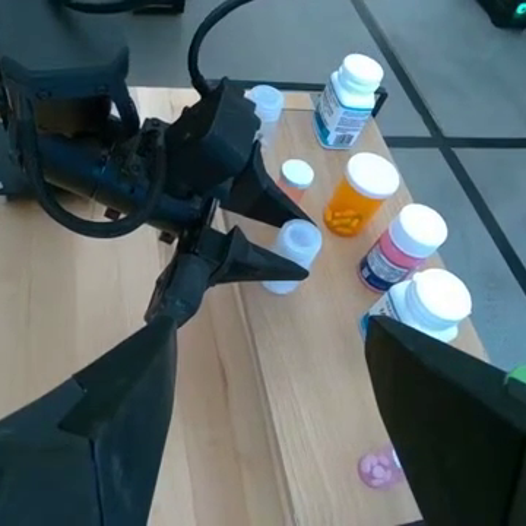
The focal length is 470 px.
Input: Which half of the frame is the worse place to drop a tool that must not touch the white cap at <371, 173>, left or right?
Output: Right.
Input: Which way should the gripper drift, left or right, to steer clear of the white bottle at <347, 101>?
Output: Left.
